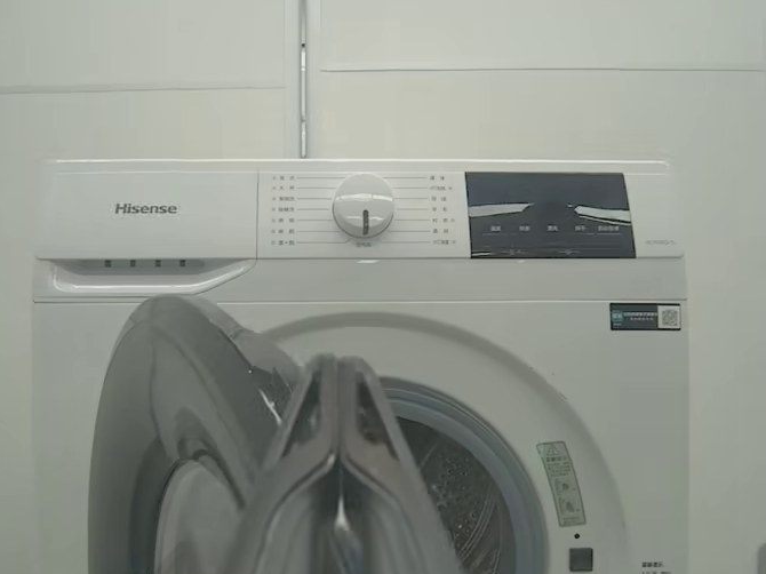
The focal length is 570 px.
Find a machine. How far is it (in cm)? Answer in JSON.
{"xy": [360, 237], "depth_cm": 45.5}
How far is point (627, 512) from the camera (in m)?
0.451
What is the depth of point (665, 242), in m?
0.461
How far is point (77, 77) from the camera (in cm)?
102.7
